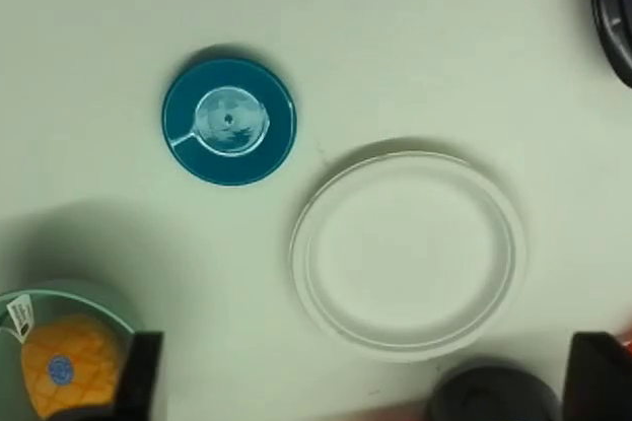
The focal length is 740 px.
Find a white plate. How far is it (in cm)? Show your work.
Position in the image: (407, 234)
Edges: (315, 195), (499, 314)
Apparent size = sqrt((499 - 315)^2 + (314 - 195)^2) = 219 px
Real size: about 17.3 cm
Depth = focal length * real size / apparent size = 740 * 17.3 / 219 = 58.5 cm
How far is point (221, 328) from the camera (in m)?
0.632
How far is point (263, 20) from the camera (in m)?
0.516
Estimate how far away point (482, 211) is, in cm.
55.2
